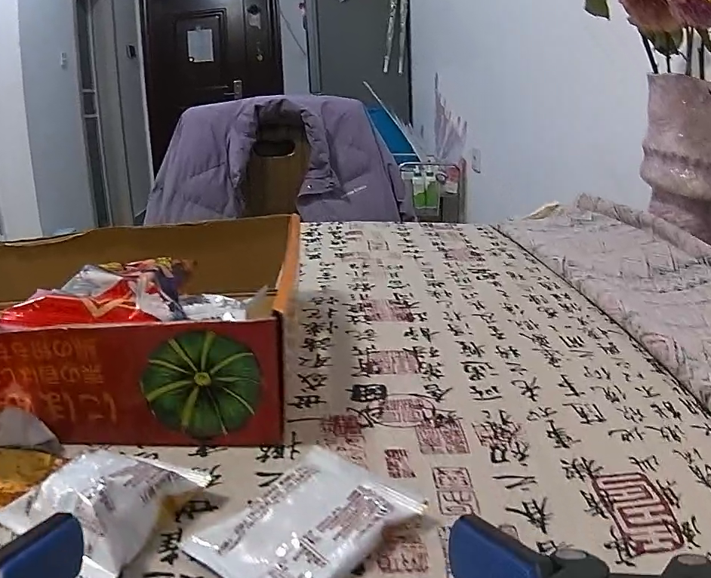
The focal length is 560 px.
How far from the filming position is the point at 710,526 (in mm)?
209

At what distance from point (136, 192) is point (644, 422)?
14.852 ft

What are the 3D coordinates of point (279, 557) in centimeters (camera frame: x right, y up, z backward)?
(-2.6, -9.9, -19.0)

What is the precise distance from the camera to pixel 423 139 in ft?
9.031

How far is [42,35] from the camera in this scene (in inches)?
99.38

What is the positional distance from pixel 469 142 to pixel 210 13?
3.297 m

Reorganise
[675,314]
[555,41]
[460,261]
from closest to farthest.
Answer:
[675,314] → [460,261] → [555,41]

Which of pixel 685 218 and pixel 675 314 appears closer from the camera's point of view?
pixel 675 314

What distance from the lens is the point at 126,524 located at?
183 mm

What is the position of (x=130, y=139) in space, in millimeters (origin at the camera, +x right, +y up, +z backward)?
(-1736, 1254, -4140)

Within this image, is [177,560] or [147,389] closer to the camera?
[177,560]

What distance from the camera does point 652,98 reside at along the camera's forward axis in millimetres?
617

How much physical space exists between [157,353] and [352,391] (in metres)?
0.124

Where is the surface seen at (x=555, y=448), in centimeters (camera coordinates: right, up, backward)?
(10.6, -7.8, -27.1)

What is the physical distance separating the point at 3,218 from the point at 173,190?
6.261 ft

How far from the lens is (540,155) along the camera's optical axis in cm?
139.6

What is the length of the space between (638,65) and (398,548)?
0.996 m

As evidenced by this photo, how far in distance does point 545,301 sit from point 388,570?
340mm

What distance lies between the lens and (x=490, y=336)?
15.88 inches

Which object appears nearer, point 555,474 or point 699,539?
point 699,539

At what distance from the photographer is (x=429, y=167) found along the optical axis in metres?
2.075

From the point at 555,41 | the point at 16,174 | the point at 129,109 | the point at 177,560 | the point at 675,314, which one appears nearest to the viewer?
the point at 177,560

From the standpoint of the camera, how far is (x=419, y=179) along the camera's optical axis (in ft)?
6.469
